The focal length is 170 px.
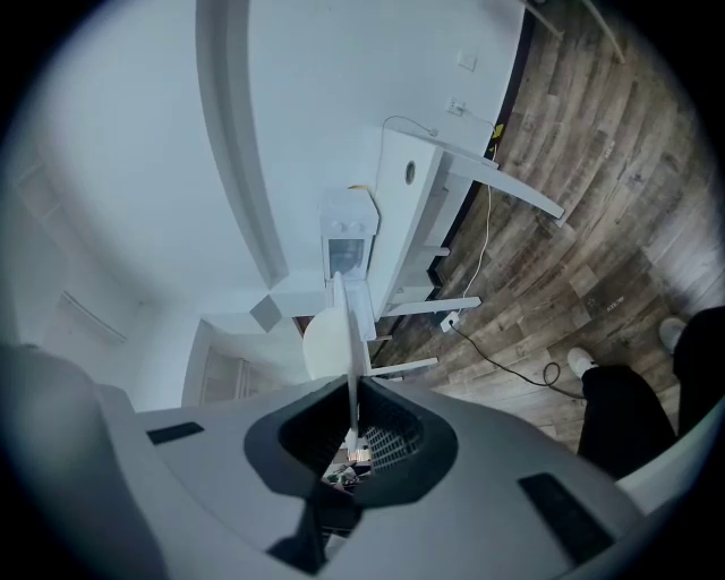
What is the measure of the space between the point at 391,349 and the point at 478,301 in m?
1.97

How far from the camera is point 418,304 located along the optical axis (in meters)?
0.96

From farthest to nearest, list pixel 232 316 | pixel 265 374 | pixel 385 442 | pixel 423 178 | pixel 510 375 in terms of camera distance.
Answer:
pixel 265 374 → pixel 232 316 → pixel 510 375 → pixel 423 178 → pixel 385 442

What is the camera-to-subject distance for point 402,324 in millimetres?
2327

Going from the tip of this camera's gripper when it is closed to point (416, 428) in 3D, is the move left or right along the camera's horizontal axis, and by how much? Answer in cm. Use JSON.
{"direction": "right", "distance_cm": 3.0}

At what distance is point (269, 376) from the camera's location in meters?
3.78

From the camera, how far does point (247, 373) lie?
2854mm

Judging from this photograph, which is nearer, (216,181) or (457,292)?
(216,181)

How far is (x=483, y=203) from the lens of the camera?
93.4cm

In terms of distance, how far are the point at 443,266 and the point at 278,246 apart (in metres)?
1.35

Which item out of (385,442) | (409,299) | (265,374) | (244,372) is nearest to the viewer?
(385,442)

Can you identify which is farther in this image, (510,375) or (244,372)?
(244,372)

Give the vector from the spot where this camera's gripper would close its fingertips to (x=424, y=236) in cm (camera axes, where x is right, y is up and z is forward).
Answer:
(22.3, 23.9, 45.8)

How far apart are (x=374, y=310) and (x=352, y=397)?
0.79 m

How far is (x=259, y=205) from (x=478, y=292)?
1.51 metres

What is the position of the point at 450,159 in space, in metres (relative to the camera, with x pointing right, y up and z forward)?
(0.207, 0.308, 0.321)

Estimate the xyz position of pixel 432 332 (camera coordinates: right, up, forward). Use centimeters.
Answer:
(70.7, -43.7, 164.0)

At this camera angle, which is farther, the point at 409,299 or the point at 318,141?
the point at 409,299

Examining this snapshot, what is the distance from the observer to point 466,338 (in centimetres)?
118.3

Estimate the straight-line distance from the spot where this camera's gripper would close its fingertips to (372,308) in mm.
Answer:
807

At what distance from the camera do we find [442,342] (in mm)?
1479

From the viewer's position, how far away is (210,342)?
1198 mm

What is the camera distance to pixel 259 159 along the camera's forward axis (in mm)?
651

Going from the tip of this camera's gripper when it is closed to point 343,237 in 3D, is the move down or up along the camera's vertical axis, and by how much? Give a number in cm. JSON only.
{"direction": "up", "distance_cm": 28.7}

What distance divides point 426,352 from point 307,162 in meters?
1.94

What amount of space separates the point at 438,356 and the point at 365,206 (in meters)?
1.50

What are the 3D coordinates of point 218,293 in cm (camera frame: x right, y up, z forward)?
(-117.3, -3.7, 115.1)
